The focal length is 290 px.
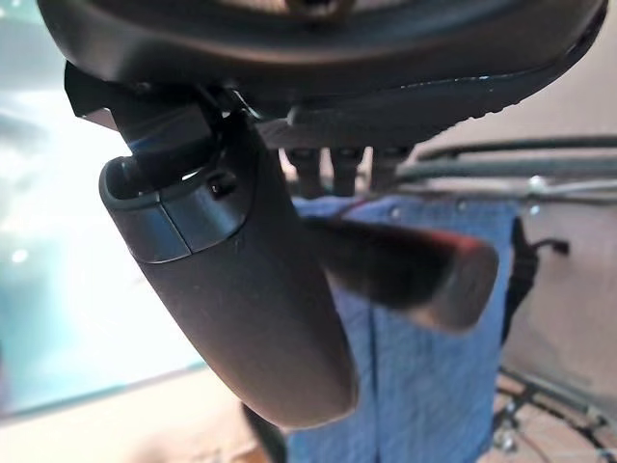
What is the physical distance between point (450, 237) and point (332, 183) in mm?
59

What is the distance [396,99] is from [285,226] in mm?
33

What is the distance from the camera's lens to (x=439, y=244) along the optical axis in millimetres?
114

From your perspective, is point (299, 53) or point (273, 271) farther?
point (273, 271)

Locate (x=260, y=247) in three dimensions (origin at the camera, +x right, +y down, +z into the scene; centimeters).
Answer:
(-1.0, 0.1, 6.0)

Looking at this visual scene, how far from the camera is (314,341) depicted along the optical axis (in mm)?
72

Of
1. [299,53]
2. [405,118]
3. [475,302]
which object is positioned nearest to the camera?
[299,53]

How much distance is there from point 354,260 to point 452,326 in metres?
0.05

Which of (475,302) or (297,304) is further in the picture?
(475,302)

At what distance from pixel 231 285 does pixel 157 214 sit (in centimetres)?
2.0

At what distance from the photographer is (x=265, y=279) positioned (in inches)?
2.45

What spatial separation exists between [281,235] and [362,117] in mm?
30

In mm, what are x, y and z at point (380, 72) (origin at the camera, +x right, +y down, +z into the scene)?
(12, -27, 46)

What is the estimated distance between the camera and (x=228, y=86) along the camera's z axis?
4.9 centimetres

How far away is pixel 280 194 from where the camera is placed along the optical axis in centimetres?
6.5

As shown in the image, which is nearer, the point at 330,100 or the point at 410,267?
the point at 330,100

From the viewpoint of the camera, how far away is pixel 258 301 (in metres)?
0.06

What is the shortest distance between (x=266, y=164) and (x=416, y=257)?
77 mm

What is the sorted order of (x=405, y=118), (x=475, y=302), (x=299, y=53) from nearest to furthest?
(x=299, y=53) < (x=405, y=118) < (x=475, y=302)

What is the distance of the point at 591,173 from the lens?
0.34 m

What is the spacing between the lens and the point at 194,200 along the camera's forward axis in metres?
0.05

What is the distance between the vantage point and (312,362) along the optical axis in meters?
0.07

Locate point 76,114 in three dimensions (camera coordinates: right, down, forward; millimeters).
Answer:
(-40, -22, 51)
